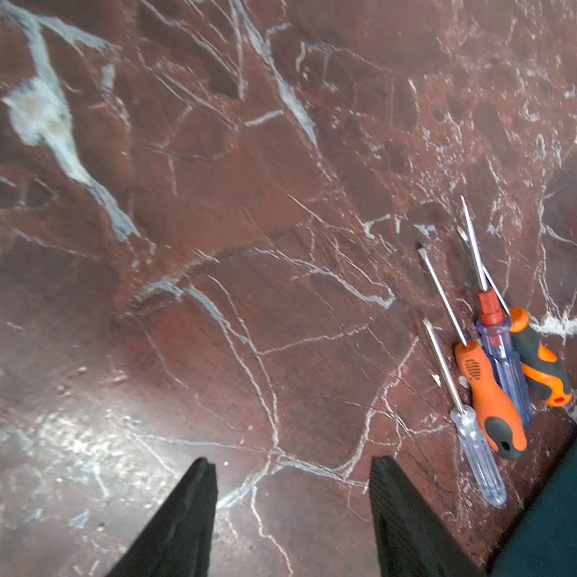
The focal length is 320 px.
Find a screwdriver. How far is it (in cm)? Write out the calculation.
Location: (481, 459)
Opposite edges: (424, 319), (499, 506)
Span in the image = √((499 − 424)² + (506 − 319)²) = 201 px
Real span ≈ 14.1 cm
Depth = focal length × real span ÷ span in the image = 320 × 14.1 ÷ 201 = 22.4 cm
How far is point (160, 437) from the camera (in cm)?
15.4
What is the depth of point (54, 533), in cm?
14.0
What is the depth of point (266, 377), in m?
0.172
